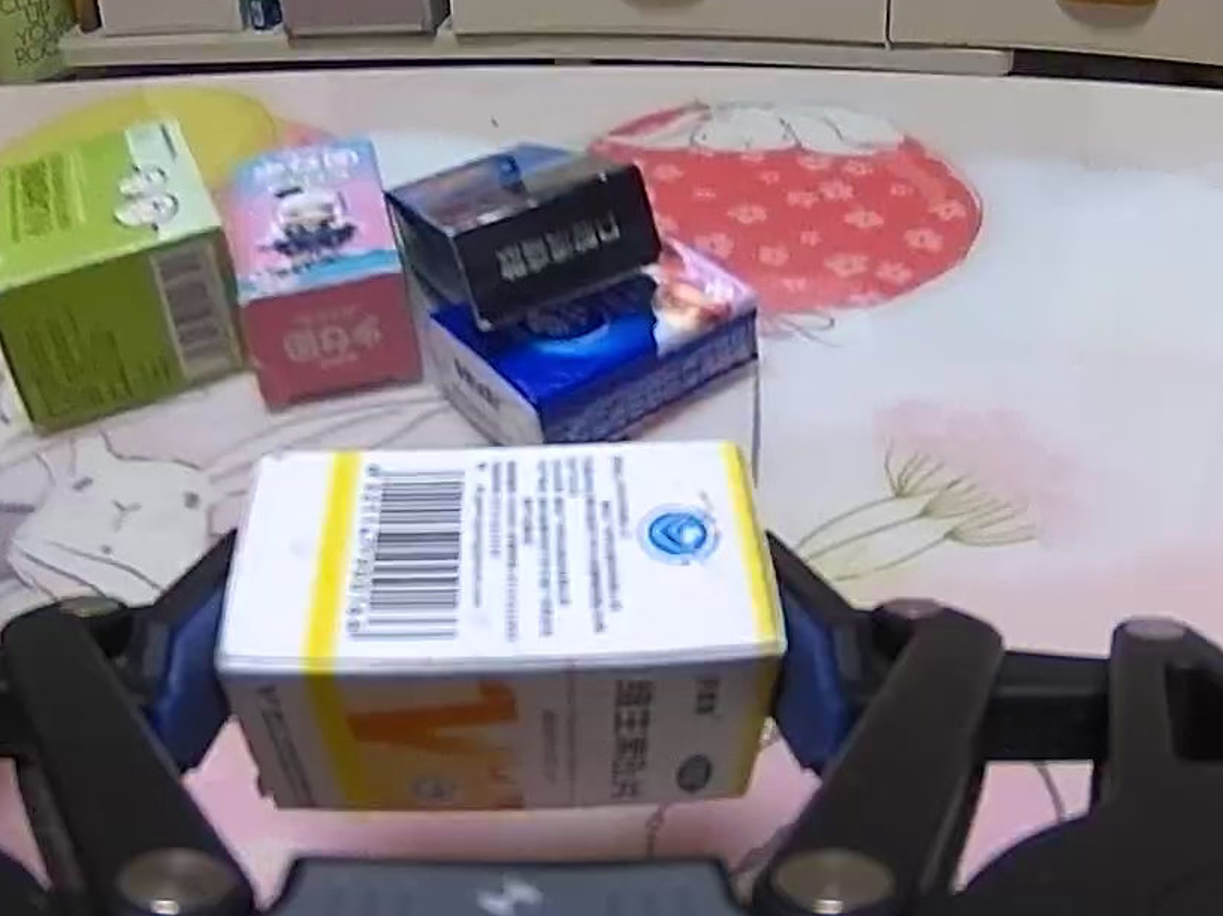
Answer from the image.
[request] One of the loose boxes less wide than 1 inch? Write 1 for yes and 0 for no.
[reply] 0
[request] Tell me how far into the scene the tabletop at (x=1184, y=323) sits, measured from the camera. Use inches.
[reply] It's about 10.6 inches away.
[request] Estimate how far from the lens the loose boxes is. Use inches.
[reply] 10.5 inches from the camera.
